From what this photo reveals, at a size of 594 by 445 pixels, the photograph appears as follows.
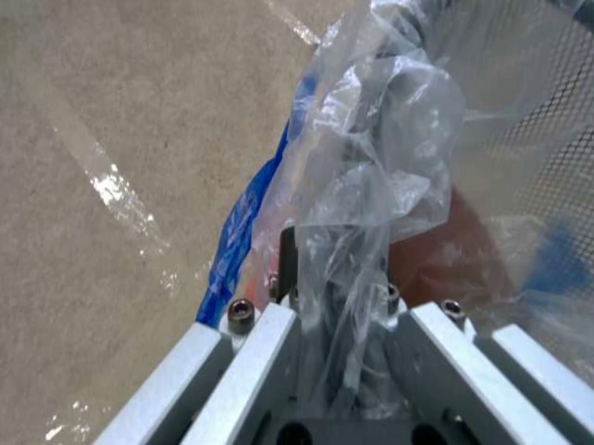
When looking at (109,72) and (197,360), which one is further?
(109,72)

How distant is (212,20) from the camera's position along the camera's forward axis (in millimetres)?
730

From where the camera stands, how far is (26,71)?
21.57 inches

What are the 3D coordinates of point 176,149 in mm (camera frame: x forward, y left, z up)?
(551, 223, 99)

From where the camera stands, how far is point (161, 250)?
46.9 cm

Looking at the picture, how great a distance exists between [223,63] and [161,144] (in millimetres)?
220

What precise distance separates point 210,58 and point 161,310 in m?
0.441

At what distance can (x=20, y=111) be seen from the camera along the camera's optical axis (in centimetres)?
51.2

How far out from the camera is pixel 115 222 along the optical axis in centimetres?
47.0

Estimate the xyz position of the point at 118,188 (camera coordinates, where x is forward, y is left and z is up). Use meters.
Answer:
(0.495, 0.298, 0.042)

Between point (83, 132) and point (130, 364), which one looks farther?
point (83, 132)

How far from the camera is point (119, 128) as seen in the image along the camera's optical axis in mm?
542

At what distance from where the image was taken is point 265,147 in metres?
0.601

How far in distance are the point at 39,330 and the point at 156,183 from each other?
0.222 meters

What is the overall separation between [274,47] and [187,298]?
0.510 meters

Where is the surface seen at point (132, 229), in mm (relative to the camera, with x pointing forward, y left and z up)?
(472, 261, -9)

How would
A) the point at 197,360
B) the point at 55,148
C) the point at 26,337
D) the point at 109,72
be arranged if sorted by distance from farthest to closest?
the point at 109,72 → the point at 55,148 → the point at 26,337 → the point at 197,360

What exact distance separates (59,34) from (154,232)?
1.351 ft

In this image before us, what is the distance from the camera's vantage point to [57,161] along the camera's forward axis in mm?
489

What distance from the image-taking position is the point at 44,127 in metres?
0.510

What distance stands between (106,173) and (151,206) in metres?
0.092

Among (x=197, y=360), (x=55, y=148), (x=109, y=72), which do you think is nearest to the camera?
(x=197, y=360)

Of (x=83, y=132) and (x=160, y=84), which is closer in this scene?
(x=83, y=132)
